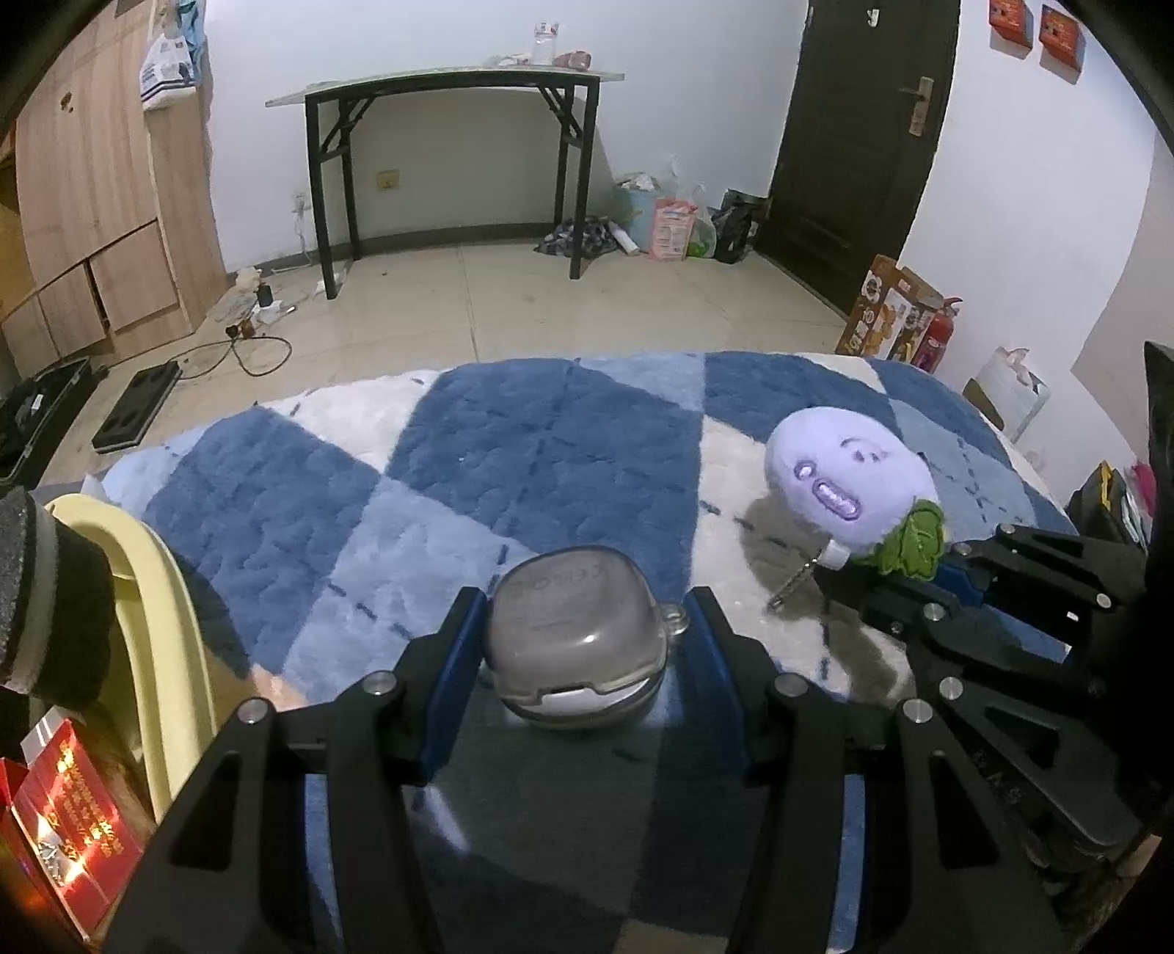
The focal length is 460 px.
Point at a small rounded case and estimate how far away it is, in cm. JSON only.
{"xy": [577, 646], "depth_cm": 10.2}
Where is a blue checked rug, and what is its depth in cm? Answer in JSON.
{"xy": [513, 478], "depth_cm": 20.0}
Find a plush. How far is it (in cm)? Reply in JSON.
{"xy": [843, 483], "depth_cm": 13.5}
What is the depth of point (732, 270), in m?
1.985
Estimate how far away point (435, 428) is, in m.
0.208
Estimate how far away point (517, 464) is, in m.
0.204
